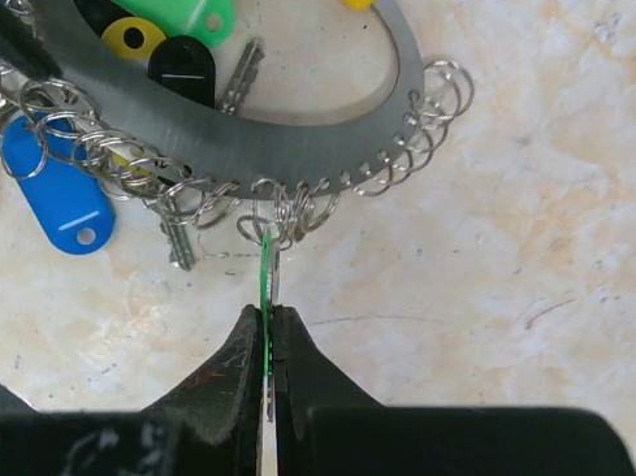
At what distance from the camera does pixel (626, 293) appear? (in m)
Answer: 0.253 m
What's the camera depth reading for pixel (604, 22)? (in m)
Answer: 0.204 m
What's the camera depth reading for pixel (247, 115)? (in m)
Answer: 0.177 m
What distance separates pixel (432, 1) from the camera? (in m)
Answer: 0.182 m
